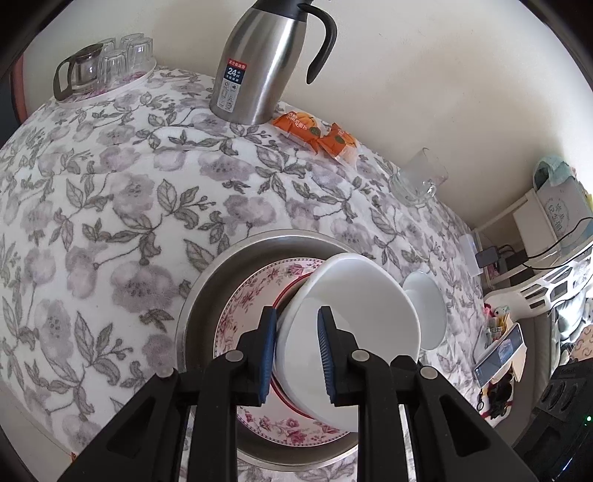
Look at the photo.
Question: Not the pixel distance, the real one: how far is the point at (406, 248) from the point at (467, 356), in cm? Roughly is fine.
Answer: Estimated: 29cm.

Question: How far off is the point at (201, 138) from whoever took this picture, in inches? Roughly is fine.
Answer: Looks like 11in.

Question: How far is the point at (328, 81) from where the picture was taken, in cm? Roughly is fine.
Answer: Roughly 39cm from the viewpoint.

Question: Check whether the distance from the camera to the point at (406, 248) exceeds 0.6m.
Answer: no

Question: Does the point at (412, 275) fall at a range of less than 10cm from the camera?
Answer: no

